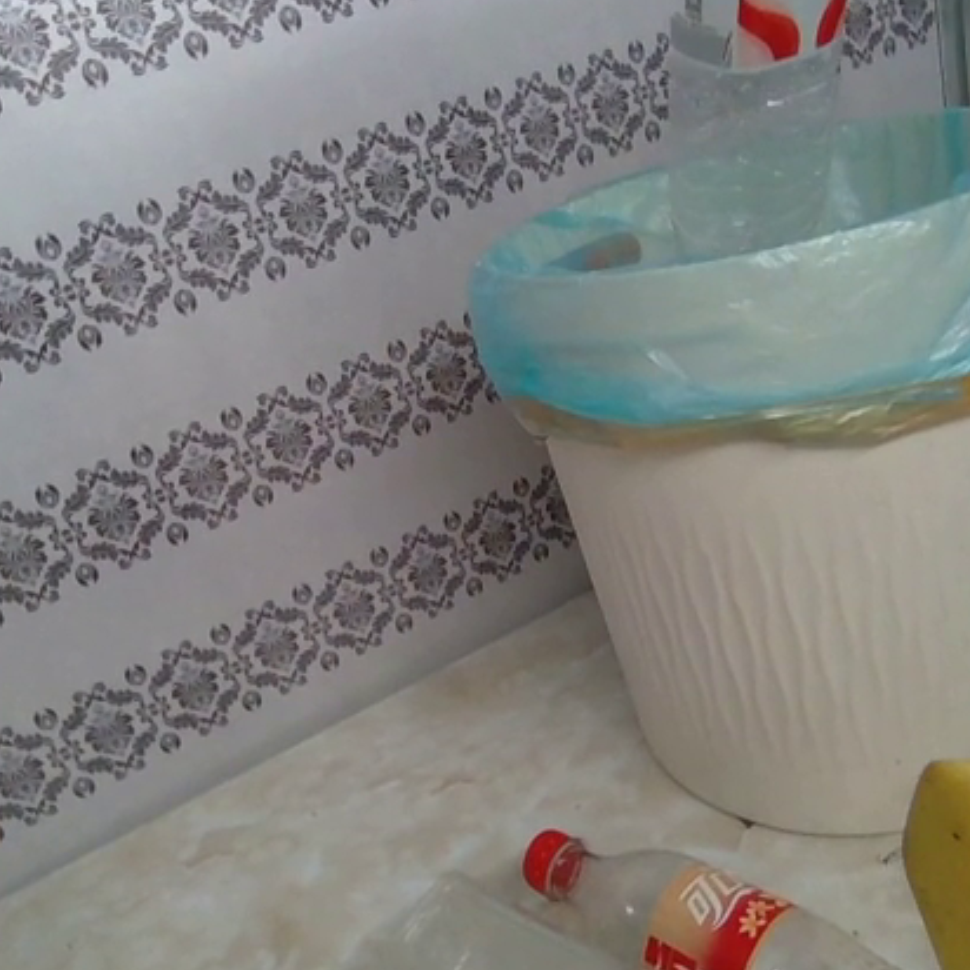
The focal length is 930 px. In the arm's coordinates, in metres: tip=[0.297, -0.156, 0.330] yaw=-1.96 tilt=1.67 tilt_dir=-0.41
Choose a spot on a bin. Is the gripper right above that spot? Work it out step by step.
Bin: pixel (808, 599)
Spot straight below the gripper: below the picture
Gap right in the picture ≈ 0.115 m
Gap up in the picture ≈ 0.269 m
Picture right, in the arm's axes = (cos(yaw), sin(yaw)) = (cos(-1.96), sin(-1.96)) = (-0.379, -0.925)
Picture up, in the arm's axes = (-sin(yaw), cos(yaw)) = (0.925, -0.379)
Move = gap right * picture right + gap up * picture up = 0.115 * (-0.379, -0.925) + 0.269 * (0.925, -0.379) = (0.205, -0.208) m
New position = tip + move = (0.297, -0.156) + (0.205, -0.208) = (0.502, -0.364) m
Length of the move = sqrt(0.205^2 + (-0.208)^2) = 0.292 m
Lined up (within 0.02 m)? 0.292 >= 0.02, so no
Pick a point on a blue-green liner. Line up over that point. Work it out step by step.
Blue-green liner: pixel (761, 328)
Spot straight below the gripper: below the picture
Gap right in the picture ≈ 0.109 m
Gap up in the picture ≈ 0.256 m
Picture right, in the arm's axes = (cos(yaw), sin(yaw)) = (cos(-1.96), sin(-1.96)) = (-0.379, -0.925)
Picture up, in the arm's axes = (-sin(yaw), cos(yaw)) = (0.925, -0.379)
Move = gap right * picture right + gap up * picture up = 0.109 * (-0.379, -0.925) + 0.256 * (0.925, -0.379) = (0.195, -0.198) m
New position = tip + move = (0.297, -0.156) + (0.195, -0.198) = (0.492, -0.354) m
Length of the move = sqrt(0.195^2 + (-0.198)^2) = 0.278 m
Already lined up (within 0.02 m)? 0.278 >= 0.02, so no
